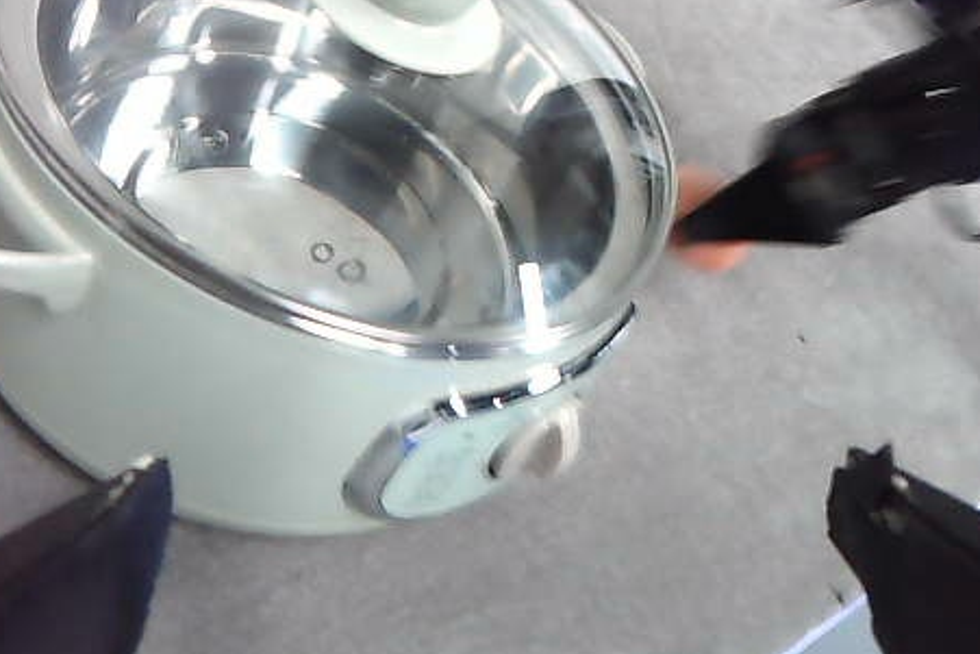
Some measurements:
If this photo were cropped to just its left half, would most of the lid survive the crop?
yes
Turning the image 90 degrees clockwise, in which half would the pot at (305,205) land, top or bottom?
top
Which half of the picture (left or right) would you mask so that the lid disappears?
left
